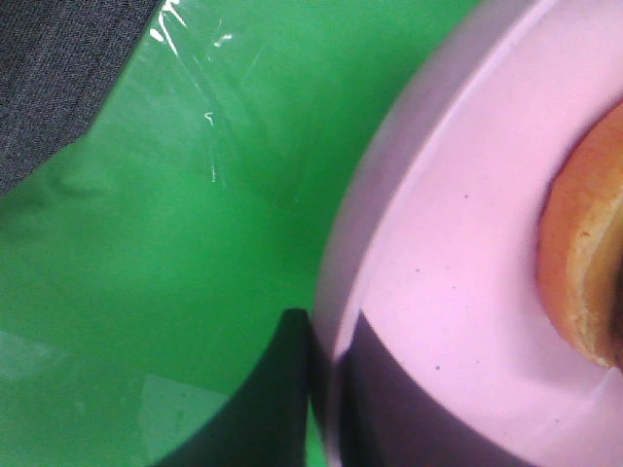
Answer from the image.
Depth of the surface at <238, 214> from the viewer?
About 0.204 meters from the camera.
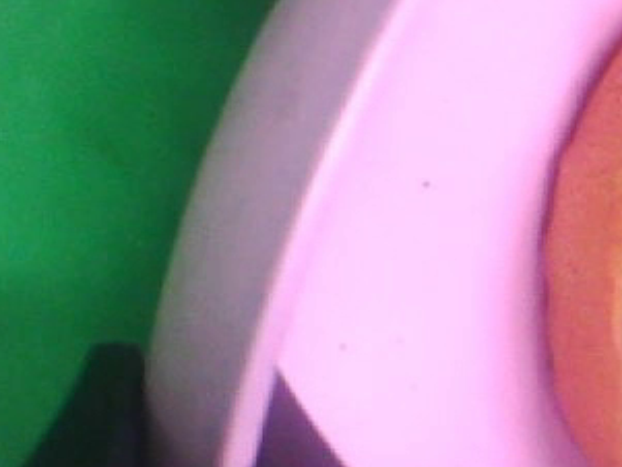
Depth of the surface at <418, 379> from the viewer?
About 0.151 meters from the camera.
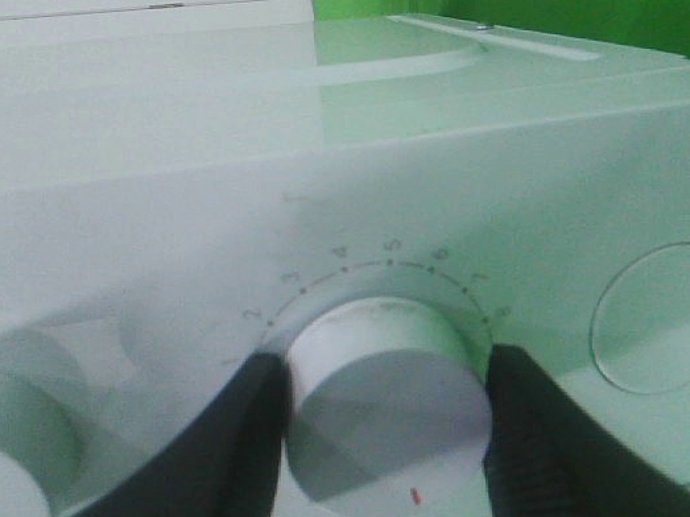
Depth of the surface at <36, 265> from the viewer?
About 0.110 meters from the camera.
